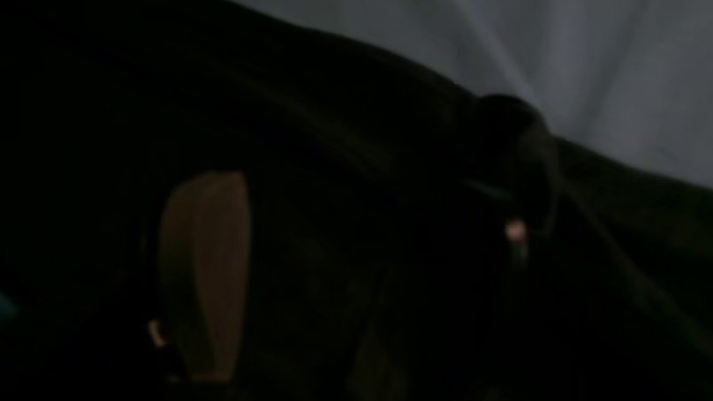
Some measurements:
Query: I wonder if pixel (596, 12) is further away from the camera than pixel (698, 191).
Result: yep
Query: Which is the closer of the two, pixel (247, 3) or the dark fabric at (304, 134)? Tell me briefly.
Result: I'd say the dark fabric at (304, 134).
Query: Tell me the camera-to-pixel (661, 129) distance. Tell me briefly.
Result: 23.4 cm or so.
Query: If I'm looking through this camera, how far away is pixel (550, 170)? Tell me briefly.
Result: I'd say 21.6 cm.
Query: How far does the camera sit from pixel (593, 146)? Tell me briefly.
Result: 23.6 cm or so.
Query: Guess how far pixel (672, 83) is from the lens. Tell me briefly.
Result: 24.3 cm from the camera.
